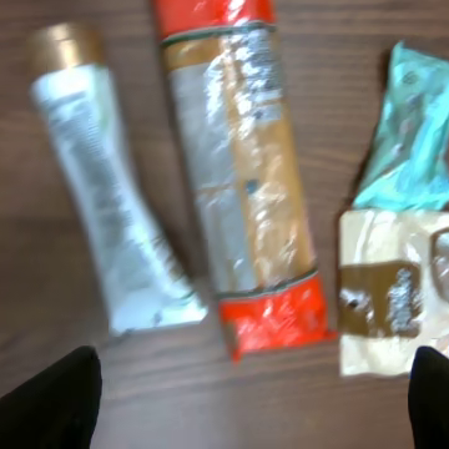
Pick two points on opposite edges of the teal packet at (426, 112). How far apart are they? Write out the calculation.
Actual size ≈ 11.8 cm
Endpoints: (402, 209), (440, 60)
Size in the image = sqrt((440 - 402)^2 + (209 - 60)^2) = 154 px
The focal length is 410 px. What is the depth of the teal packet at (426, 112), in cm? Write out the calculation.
Distance from the camera = focal length * actual size / size in the image = 410 * 11.8 / 154 = 31.4 cm
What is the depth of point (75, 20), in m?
0.28
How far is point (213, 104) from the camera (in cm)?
26.9
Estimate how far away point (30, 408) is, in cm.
6.7
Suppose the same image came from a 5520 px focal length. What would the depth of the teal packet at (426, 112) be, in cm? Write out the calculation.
Distance from the camera = focal length * actual size / size in the image = 5520 * 11.8 / 154 = 423.0 cm
